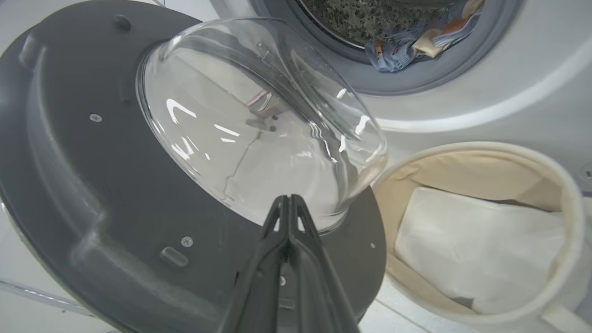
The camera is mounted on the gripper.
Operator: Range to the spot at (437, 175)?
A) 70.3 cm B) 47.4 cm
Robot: B) 47.4 cm
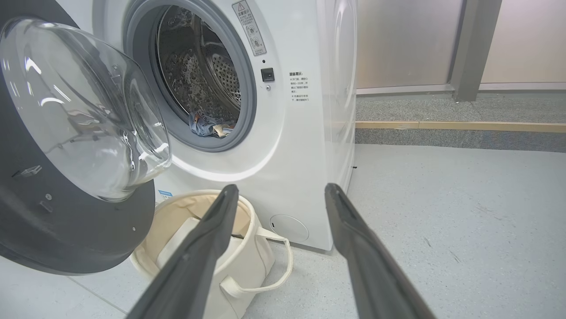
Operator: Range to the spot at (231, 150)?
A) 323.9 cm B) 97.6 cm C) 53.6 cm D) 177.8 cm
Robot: C) 53.6 cm
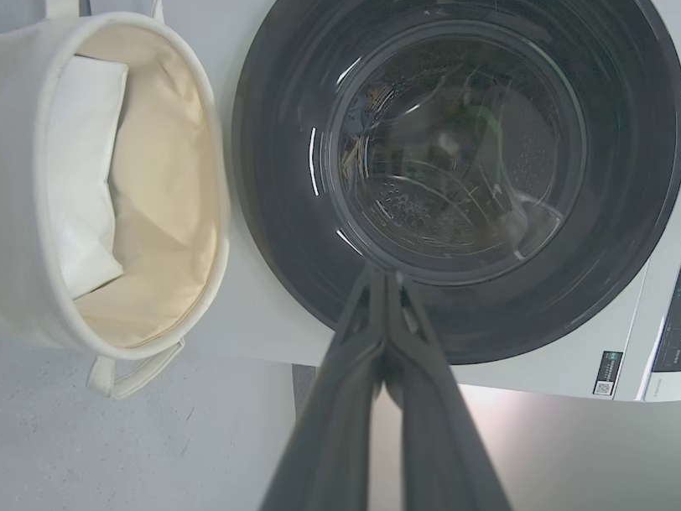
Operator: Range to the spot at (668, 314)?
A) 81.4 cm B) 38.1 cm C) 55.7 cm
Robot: B) 38.1 cm
